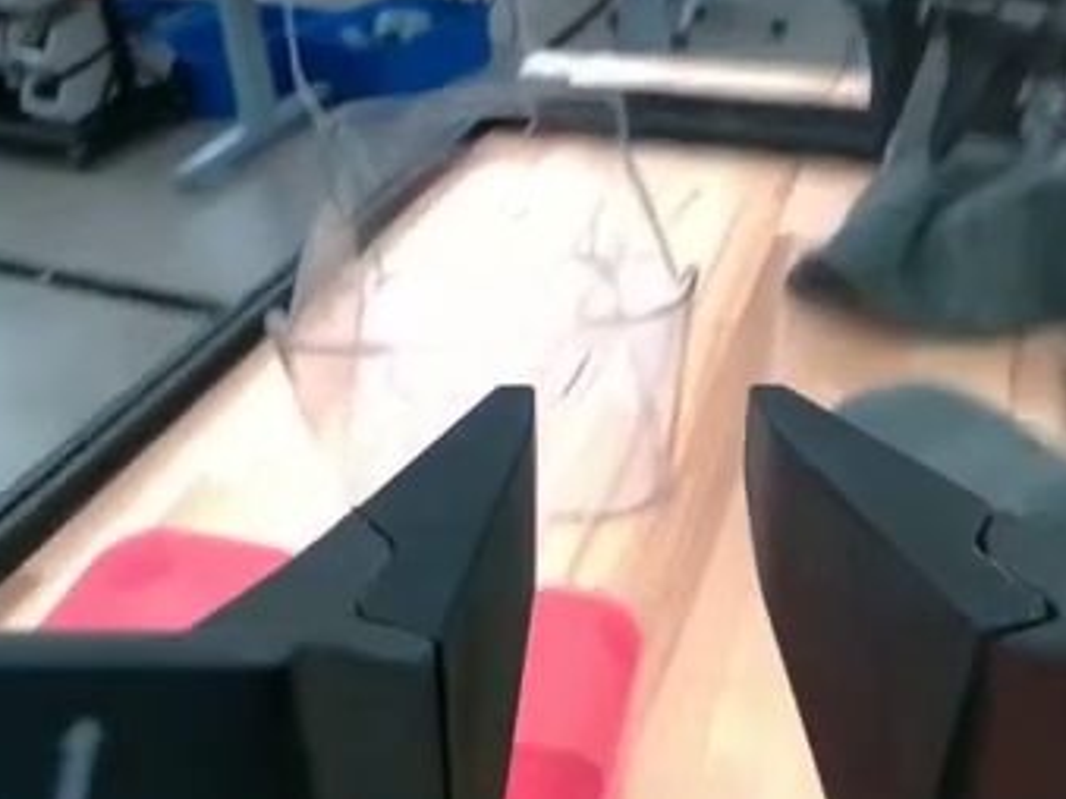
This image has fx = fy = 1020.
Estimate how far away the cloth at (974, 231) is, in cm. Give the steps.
Actual size ≈ 10.1 cm
Opposite edges: (974, 152), (974, 335)
Apparent size = 335 − 152 = 183 px
Depth = focal length × actual size ÷ apparent size = 1020 × 10.1 ÷ 183 = 56.3 cm
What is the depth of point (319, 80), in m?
3.469
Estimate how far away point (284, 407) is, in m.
0.525
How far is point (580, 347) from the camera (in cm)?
38.4
